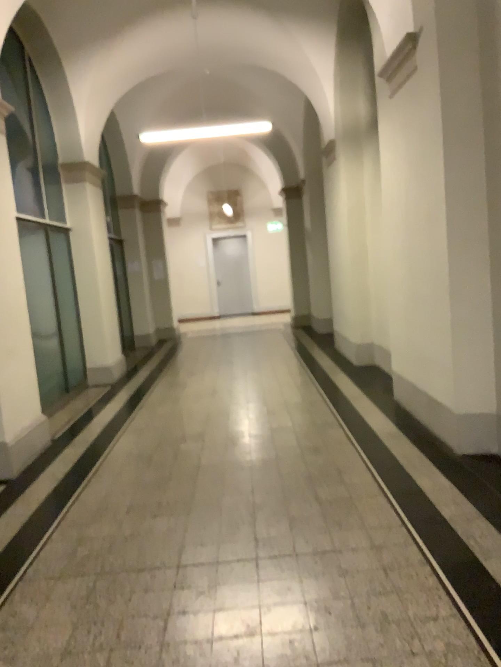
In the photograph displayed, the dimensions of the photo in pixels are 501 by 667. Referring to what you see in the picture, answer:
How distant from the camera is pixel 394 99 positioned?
15.5ft

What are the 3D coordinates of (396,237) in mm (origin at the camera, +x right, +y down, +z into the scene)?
(1304, -790, 4977)

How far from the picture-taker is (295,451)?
4379 millimetres

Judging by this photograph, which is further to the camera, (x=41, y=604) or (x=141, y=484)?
(x=141, y=484)

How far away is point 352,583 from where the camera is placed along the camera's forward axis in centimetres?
255

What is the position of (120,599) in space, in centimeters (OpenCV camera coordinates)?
(-60, 126, 260)

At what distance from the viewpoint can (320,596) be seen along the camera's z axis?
2477mm

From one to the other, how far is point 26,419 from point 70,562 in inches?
80.1

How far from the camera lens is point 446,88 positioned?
3.74 m

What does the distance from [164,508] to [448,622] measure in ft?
6.14

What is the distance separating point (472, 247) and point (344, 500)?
189 centimetres

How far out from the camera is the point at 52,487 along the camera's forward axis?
13.4 feet

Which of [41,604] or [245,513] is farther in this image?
[245,513]

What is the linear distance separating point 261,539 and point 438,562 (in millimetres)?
913

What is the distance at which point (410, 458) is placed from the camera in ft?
13.1

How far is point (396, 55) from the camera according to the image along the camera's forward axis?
14.7 ft

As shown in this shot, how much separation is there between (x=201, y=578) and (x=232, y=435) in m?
2.22

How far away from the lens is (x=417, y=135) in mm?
4195

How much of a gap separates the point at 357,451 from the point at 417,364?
98 cm

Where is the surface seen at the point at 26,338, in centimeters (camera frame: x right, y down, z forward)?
(-192, 11, 484)

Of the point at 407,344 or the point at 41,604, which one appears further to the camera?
the point at 407,344

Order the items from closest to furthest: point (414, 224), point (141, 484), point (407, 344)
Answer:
point (141, 484)
point (414, 224)
point (407, 344)

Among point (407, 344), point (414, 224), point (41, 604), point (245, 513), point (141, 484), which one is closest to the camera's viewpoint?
point (41, 604)
